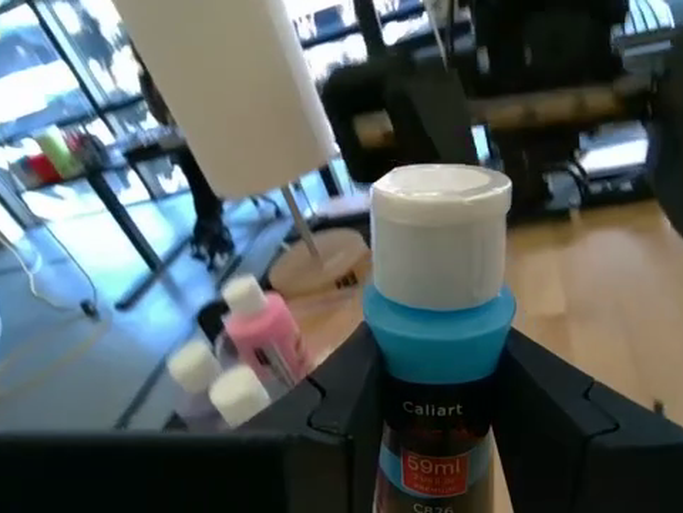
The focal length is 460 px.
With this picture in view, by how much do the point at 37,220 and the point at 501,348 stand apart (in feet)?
16.74

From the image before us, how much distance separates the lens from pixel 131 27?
0.46 meters

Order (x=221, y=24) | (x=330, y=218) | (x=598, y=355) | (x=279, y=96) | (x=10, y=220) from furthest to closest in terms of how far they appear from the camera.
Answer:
(x=10, y=220) > (x=330, y=218) > (x=279, y=96) > (x=221, y=24) > (x=598, y=355)

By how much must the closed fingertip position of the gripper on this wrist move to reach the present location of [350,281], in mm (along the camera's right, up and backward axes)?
(-8, -12, -488)

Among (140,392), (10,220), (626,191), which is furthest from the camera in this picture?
(10,220)

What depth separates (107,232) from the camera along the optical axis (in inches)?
151.62

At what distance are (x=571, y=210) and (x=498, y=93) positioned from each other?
1.434 ft

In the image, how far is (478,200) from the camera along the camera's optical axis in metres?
0.08

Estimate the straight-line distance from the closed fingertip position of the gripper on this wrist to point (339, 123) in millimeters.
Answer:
121

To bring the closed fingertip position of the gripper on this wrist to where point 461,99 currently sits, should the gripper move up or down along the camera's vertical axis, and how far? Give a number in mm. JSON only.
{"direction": "up", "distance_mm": 79}

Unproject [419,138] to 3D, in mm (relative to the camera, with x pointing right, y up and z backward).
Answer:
(30, 45, -177)

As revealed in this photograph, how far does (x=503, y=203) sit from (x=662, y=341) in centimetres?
39.2

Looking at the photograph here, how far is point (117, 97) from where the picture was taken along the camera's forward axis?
3.66m

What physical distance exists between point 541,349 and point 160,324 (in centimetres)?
254.7

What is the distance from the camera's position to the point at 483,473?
9.5cm

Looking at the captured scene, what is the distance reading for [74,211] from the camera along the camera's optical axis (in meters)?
4.21

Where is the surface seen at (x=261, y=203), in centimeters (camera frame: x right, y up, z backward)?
(-55.7, 37.6, -333.6)

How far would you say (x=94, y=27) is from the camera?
3.41 metres

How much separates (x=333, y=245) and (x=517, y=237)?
0.813ft

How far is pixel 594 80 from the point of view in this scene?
176 mm

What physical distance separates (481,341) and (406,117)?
0.12 m

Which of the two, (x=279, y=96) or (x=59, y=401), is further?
(x=59, y=401)

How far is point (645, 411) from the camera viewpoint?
0.06 metres

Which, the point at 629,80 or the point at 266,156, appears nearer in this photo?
the point at 629,80

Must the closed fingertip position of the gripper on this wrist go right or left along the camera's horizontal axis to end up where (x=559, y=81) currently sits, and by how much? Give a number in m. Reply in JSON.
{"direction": "right", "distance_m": 0.067}

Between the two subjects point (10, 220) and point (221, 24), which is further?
point (10, 220)

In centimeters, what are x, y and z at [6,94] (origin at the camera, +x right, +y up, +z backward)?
(-257.5, 124.9, -383.9)
